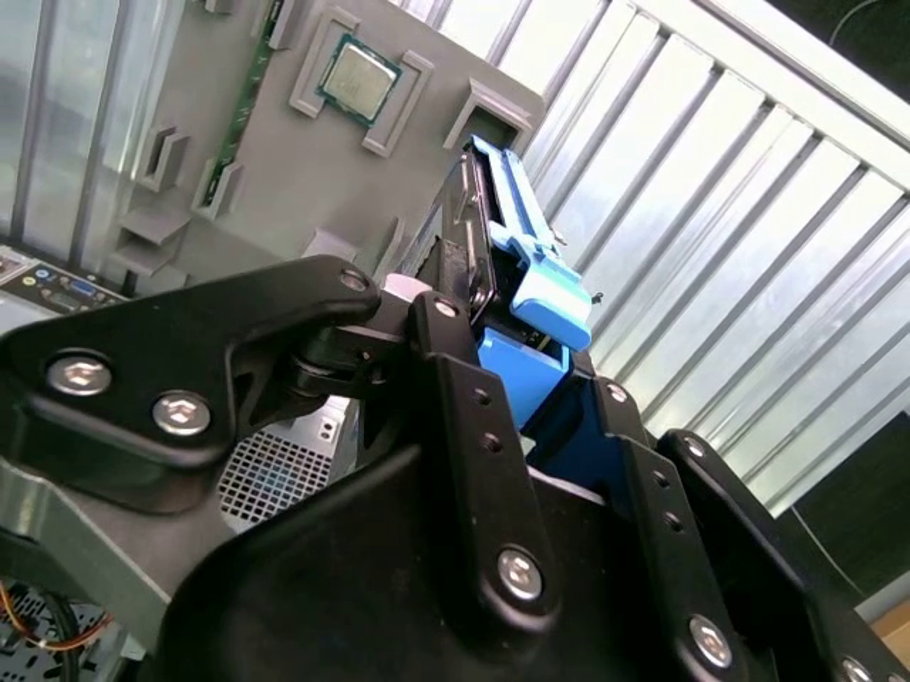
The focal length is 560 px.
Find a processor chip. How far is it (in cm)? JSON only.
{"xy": [359, 81], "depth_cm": 31.8}
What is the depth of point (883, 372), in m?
0.432
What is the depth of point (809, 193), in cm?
36.7
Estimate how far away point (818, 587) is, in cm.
9.0
